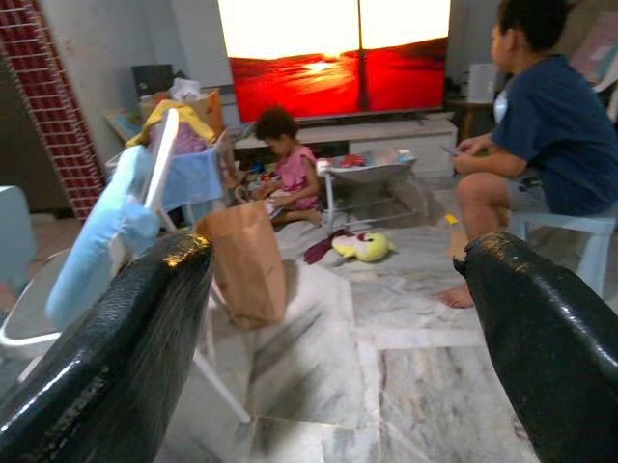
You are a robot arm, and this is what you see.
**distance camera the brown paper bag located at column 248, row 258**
1.182 metres.

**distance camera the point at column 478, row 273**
0.093 metres.

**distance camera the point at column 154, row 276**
0.069 metres.

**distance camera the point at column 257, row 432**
0.964 metres.

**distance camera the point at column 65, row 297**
0.666 metres.

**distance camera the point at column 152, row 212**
0.665 metres.

